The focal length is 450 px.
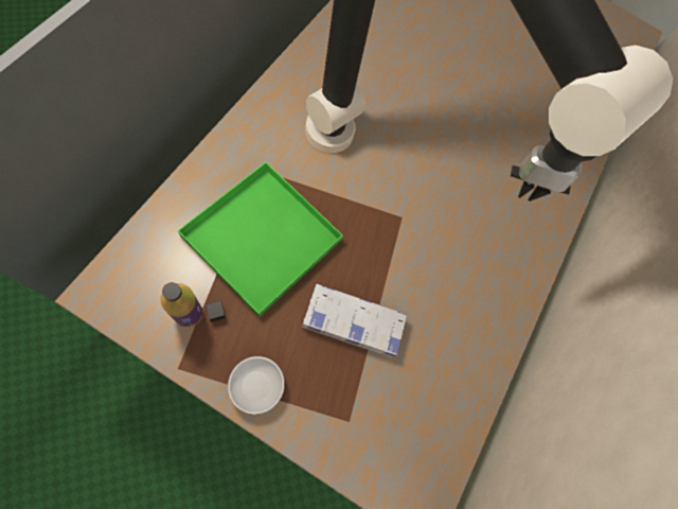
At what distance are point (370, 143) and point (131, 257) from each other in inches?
24.07

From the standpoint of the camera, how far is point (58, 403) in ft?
4.581

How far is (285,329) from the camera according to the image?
3.076 feet

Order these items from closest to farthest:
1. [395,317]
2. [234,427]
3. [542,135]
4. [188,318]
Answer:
[188,318] < [395,317] < [542,135] < [234,427]

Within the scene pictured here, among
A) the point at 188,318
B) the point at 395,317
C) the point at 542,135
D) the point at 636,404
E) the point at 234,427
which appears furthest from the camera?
the point at 234,427

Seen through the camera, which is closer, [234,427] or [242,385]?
[242,385]

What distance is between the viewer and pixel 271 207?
3.349ft

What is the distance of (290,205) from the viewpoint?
3.379 feet

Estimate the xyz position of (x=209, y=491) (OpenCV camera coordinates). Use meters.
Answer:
(-0.398, 0.727, 1.380)

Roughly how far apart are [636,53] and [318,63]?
0.821m

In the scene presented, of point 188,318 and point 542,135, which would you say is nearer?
point 188,318

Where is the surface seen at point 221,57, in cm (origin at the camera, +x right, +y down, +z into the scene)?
(-29.9, -50.3, 115.0)

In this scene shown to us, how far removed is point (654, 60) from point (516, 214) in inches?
24.76

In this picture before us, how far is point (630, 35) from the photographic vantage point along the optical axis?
1.404m

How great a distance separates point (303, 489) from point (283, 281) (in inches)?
32.32

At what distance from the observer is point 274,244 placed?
0.993 metres

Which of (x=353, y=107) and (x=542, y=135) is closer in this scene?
(x=353, y=107)

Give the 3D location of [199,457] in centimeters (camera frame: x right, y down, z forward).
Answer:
(-43.6, 63.5, 140.7)

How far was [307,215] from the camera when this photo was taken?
1.028 m

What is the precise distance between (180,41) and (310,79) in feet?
1.086

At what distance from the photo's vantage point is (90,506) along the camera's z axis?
1321 mm

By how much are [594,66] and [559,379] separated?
0.589 m

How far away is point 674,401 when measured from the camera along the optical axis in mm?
583
